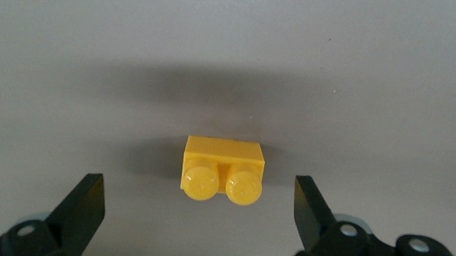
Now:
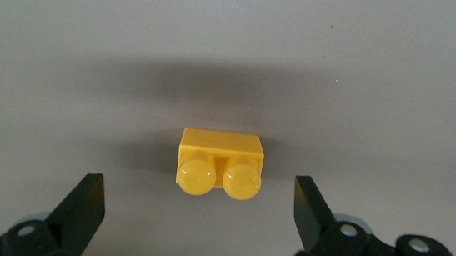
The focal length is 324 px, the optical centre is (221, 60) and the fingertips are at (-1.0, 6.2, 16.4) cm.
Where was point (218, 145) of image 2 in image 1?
[221, 152]
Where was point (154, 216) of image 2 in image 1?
[158, 220]
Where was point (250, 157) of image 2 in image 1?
[251, 164]
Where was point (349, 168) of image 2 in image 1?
[348, 173]
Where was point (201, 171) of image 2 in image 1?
[205, 177]
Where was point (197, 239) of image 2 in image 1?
[200, 243]
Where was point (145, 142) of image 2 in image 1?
[149, 147]
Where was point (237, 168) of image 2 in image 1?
[239, 175]
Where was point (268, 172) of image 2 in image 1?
[268, 178]
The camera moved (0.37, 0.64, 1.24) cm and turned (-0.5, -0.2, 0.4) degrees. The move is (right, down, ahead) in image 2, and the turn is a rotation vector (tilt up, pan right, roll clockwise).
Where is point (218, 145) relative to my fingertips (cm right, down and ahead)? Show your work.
Match in image 1: (221, 152)
Lens distortion: small
Without the rotation = (221, 152) rotated by (0.5, 0.2, -0.4) degrees = (223, 149)
Parallax in x = 223 − 218 = 5 px, too small to triangulate
Depth ≈ 25.0 cm
Right of the camera = (x − centre x) × depth / focal length = (218 − 221) × 25.0 / 324 = -0.2 cm
Down from the camera = (y − centre y) × depth / focal length = (145 − 60) × 25.0 / 324 = 6.6 cm
Offset = (right, down, depth) − fingertips = (-0.2, 6.6, 25.0) − (-1.0, 6.2, 16.4) = (0.8, 0.4, 8.6) cm
Is that point where the fingertips would close? no
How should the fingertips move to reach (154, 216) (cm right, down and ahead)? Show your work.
Match in image 1: (158, 220)
Lens distortion: small
Without the rotation = (158, 220) rotated by (0.5, 0.2, -0.4) degrees = (161, 217)
Parallax in x = 161 − 154 = 7 px, too small to triangulate
Depth ≈ 28.7 cm
Right of the camera = (x − centre x) × depth / focal length = (154 − 221) × 28.7 / 324 = -5.9 cm
Down from the camera = (y − centre y) × depth / focal length = (216 − 60) × 28.7 / 324 = 13.8 cm
Offset = (right, down, depth) − fingertips = (-5.9, 13.8, 28.7) − (-1.0, 6.2, 16.4) = (-4.9, 7.6, 12.3) cm
Is that point where the fingertips would close? no
